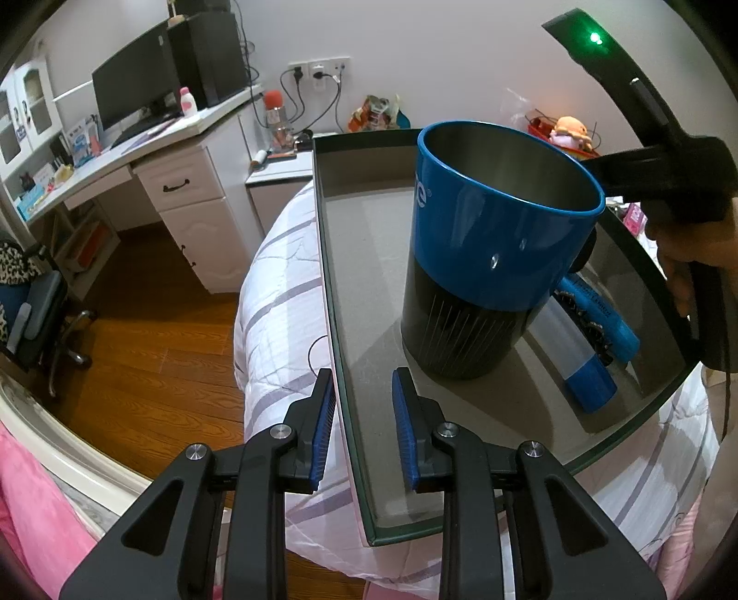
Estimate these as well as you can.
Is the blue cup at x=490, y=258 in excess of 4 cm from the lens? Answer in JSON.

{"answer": true}

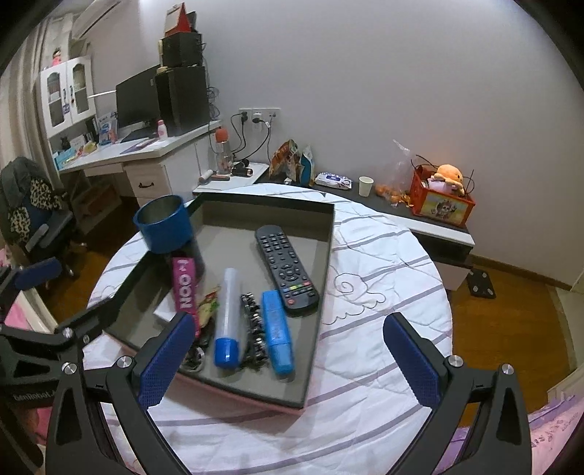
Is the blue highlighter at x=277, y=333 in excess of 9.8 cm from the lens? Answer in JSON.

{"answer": true}

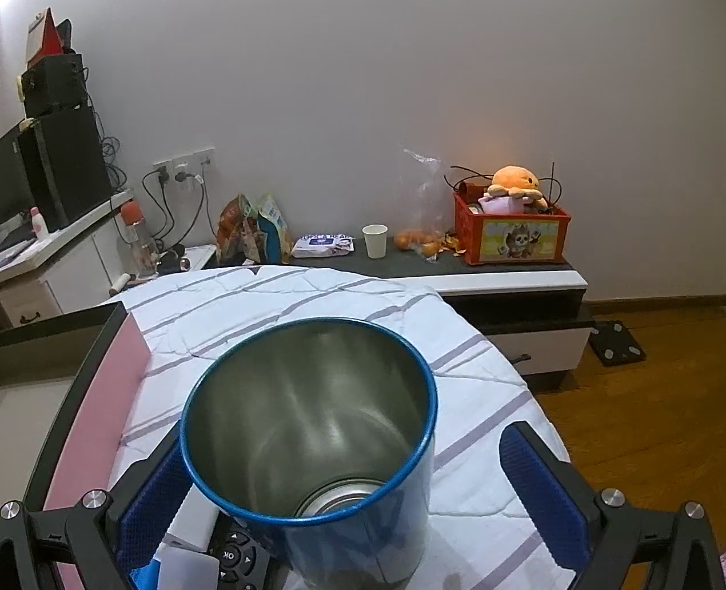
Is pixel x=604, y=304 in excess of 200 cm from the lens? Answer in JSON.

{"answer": false}

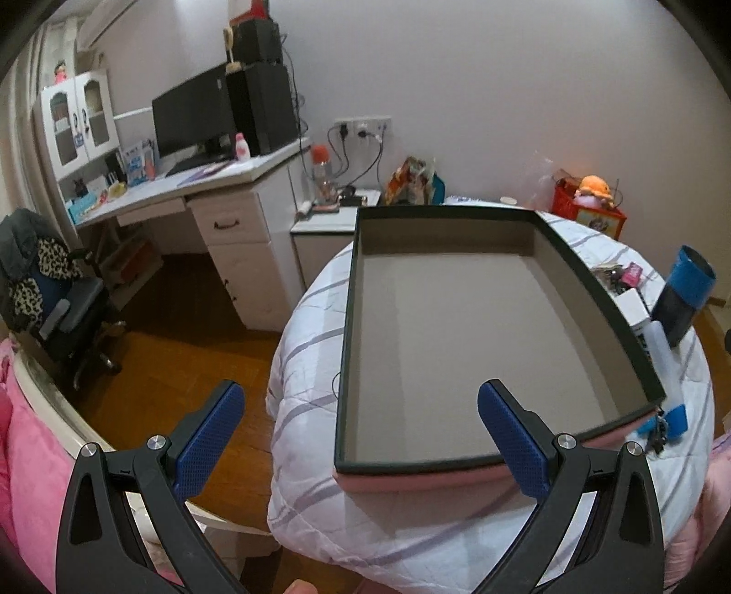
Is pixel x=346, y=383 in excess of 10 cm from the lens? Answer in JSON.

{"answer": true}

